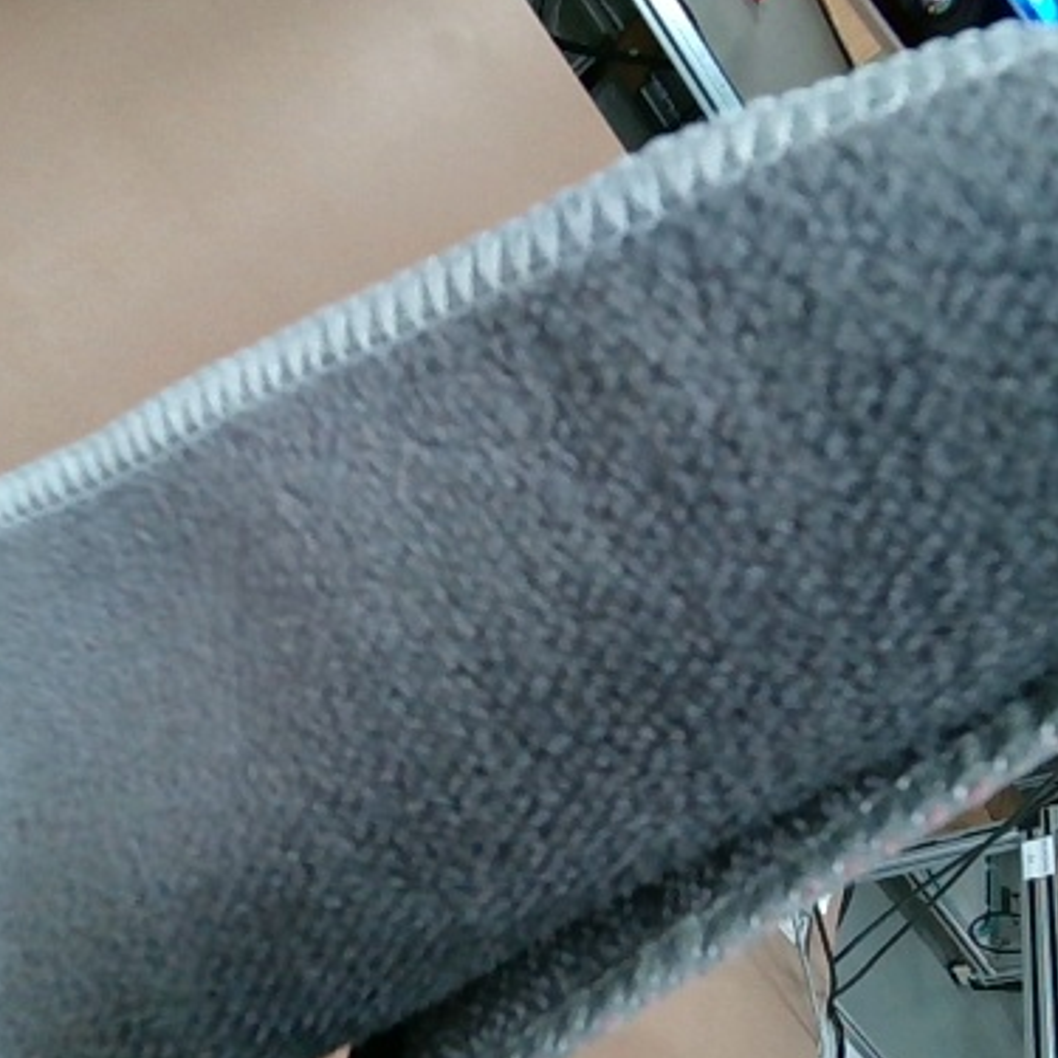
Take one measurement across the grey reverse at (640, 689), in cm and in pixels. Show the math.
Actual size ≈ 8.0 cm
Edges: (443, 258), (751, 930)
Size in the image = sqrt((751 - 443)^2 + (930 - 258)^2) = 739 px
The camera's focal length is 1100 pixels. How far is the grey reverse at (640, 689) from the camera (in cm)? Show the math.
Depth = focal length * actual size / size in the image = 1100 * 8.0 / 739 = 11.9 cm
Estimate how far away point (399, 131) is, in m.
1.009
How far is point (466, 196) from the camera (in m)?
1.060
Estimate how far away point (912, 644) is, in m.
0.107
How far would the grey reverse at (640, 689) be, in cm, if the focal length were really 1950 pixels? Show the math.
Depth = focal length * actual size / size in the image = 1950 * 8.0 / 739 = 21.1 cm
